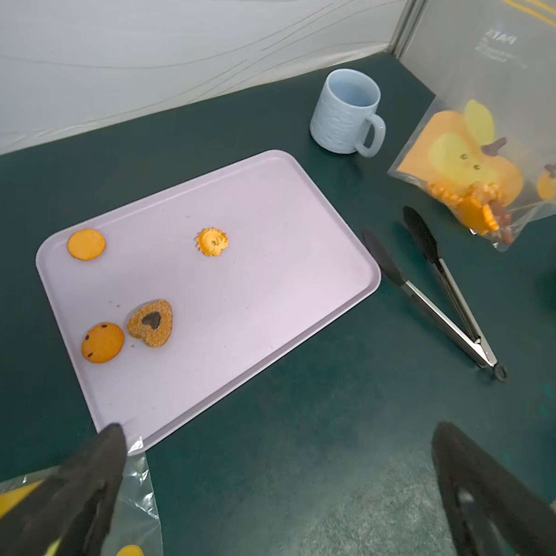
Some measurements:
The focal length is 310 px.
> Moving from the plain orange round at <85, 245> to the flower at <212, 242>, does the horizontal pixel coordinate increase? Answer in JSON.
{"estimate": "yes"}
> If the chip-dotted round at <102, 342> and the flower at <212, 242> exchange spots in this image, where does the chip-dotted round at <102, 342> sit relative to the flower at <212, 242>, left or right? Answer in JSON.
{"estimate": "right"}
